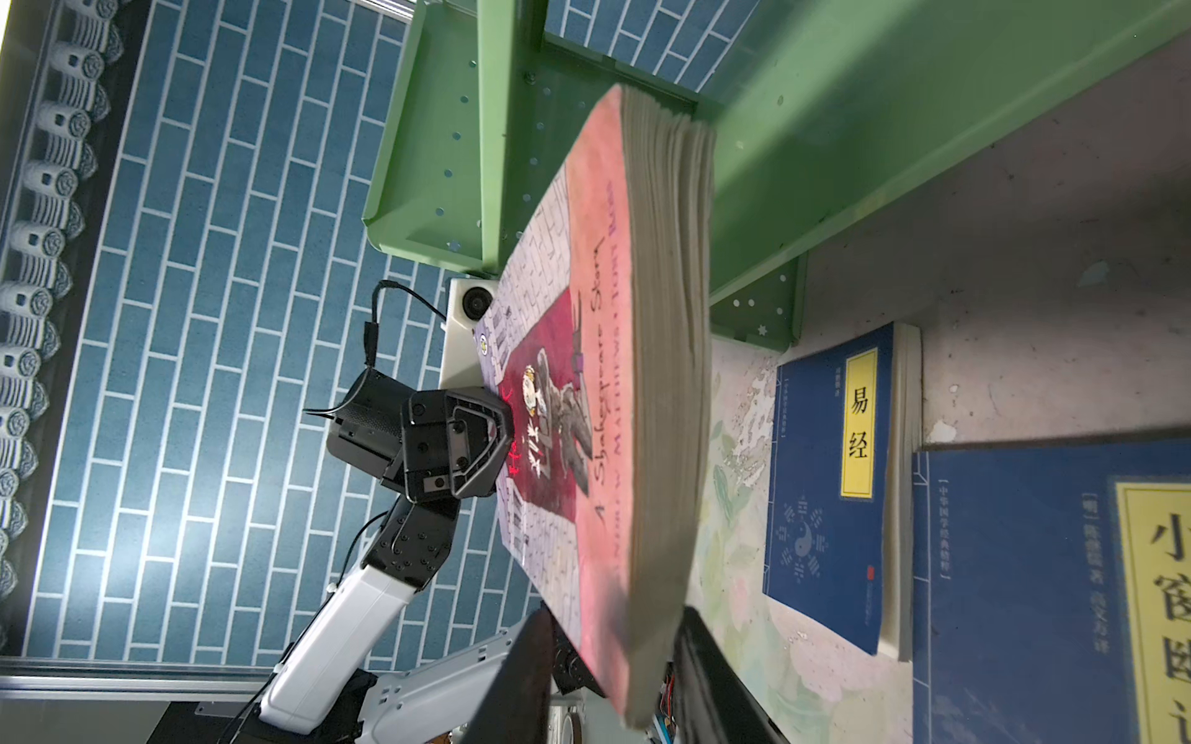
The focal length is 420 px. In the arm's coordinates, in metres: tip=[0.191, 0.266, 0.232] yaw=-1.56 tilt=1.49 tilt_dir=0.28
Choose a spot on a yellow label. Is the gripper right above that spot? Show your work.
Yellow label: pixel (862, 365)
Where the gripper would land: (607, 629)
Offset right in the picture ≈ -0.024 m (measured in the arm's xy plane; from this camera angle, the point appears right of the landing spot)
Offset up in the picture ≈ 0.183 m
Picture right, in the arm's axes = (cos(yaw), sin(yaw)) = (cos(-1.56), sin(-1.56)) = (0.011, -1.000)
Picture up, in the arm's axes = (-sin(yaw), cos(yaw)) = (1.000, 0.011)
Move = offset right × picture right + offset up × picture up = -0.024 × (0.011, -1.000) + 0.183 × (1.000, 0.011) = (0.183, 0.026) m
Target = tip + move = (0.191, 0.266) + (0.183, 0.026) = (0.374, 0.292) m
Distance to move = √(0.183² + 0.026²) = 0.185 m
Lined up (within 0.02 m)? 0.185 ≥ 0.02, so no
